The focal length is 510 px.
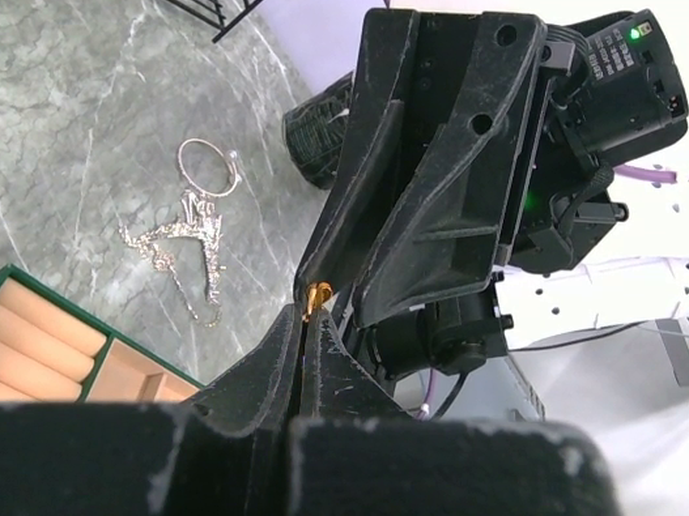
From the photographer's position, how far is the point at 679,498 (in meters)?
1.005

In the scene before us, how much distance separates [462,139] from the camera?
0.169 metres

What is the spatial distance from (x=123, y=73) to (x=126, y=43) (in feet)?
0.109

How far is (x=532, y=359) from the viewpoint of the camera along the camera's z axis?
3.446ft

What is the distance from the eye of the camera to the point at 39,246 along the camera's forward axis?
29.5 cm

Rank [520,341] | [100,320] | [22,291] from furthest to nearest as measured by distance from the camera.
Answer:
[520,341] → [100,320] → [22,291]

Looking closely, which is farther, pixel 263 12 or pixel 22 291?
pixel 263 12

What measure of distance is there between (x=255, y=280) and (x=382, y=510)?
423 millimetres

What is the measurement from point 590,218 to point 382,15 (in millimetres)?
186

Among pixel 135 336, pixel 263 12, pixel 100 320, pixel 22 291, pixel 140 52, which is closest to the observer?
pixel 22 291

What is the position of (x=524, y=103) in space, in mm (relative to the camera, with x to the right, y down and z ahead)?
(61, -53, 176)

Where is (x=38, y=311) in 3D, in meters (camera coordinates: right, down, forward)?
(-0.161, 0.028, 0.263)

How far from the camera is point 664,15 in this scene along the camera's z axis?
542 millimetres

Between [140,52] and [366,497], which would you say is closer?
[366,497]

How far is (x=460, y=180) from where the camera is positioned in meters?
0.176

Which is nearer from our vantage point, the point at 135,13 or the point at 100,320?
the point at 100,320

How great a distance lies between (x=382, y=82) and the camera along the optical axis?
0.189m

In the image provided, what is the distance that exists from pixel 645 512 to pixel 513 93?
117.3cm

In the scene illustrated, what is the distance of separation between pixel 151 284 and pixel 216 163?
0.145 metres

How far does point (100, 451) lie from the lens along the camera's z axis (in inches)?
1.24

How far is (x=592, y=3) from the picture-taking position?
561 mm

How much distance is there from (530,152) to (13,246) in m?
0.275

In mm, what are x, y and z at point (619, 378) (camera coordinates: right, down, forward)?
(530, 232, 996)
